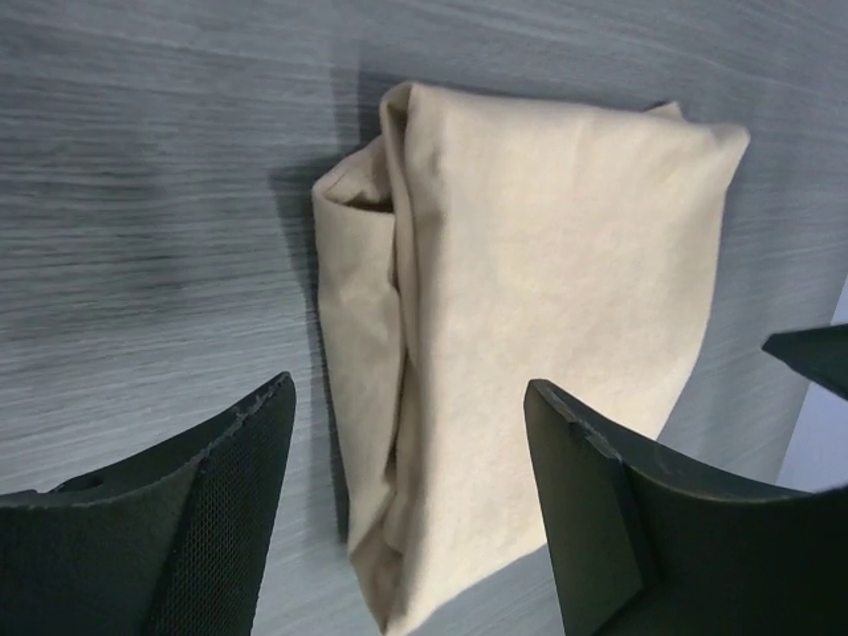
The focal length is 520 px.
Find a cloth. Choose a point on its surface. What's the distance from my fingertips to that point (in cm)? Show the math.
Where the fingertips would meet: at (413, 384), depth ≈ 14.9 cm
Cloth: at (508, 241), depth ≈ 20.8 cm
Forward = object depth - fingertip depth = 20.8 - 14.9 = 5.9 cm
Right of the fingertips ≈ 3.6 cm
Down from the fingertips ≈ -5.0 cm
Total distance = √(forward² + right² + down²) = √(5.9² + 3.6² + (-5.0)²) = 8.5 cm
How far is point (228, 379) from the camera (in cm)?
18.5
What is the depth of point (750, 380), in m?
0.492
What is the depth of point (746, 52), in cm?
31.6
